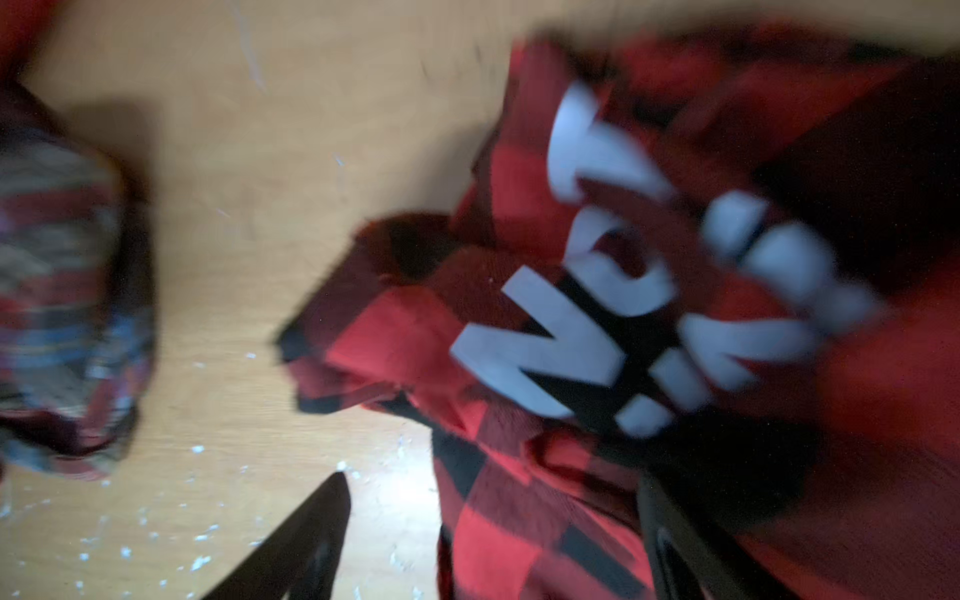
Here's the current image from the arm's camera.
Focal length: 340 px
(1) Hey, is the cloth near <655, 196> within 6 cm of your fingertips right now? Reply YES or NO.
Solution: NO
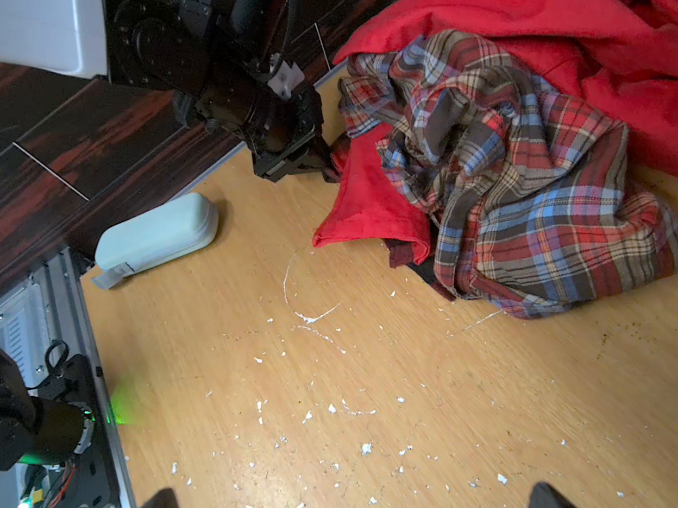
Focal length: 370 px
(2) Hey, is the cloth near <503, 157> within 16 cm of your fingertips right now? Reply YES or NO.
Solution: NO
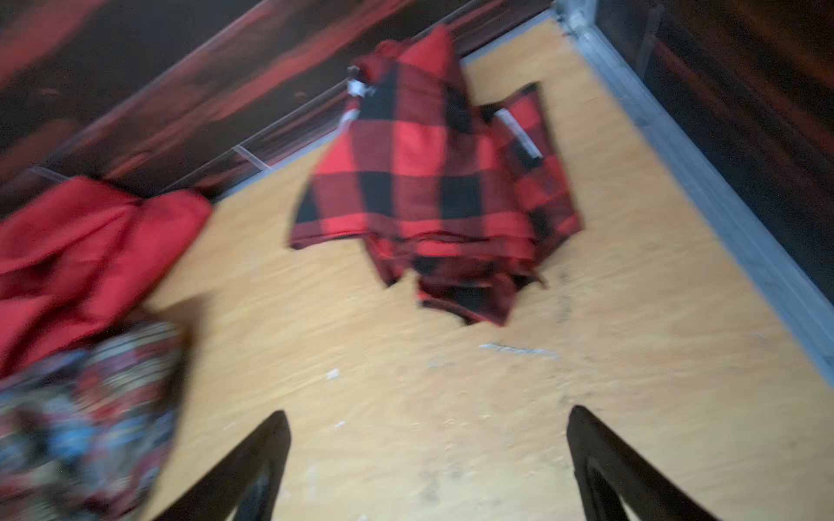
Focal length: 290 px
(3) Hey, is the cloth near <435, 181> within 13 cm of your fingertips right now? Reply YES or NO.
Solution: NO
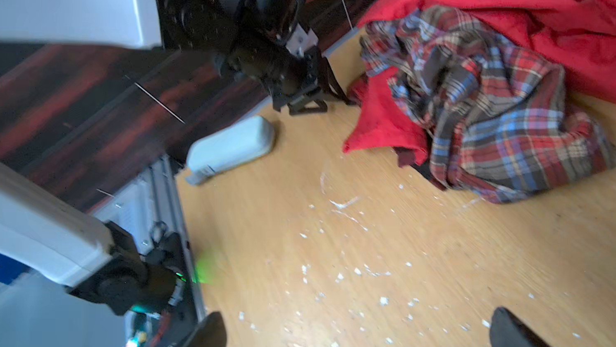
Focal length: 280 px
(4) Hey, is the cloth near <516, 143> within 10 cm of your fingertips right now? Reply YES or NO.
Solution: NO
